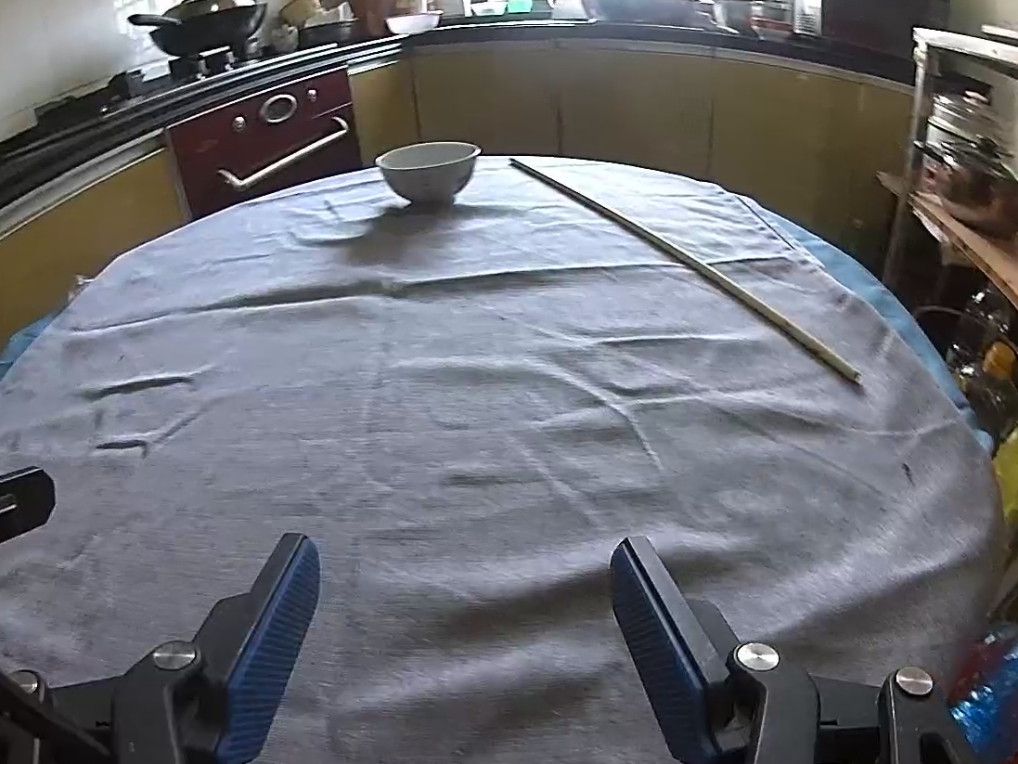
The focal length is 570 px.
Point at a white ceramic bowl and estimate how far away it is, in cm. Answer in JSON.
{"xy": [427, 174], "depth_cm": 57.9}
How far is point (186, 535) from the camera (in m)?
0.274
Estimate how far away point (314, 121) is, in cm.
108.7
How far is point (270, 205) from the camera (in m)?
0.709
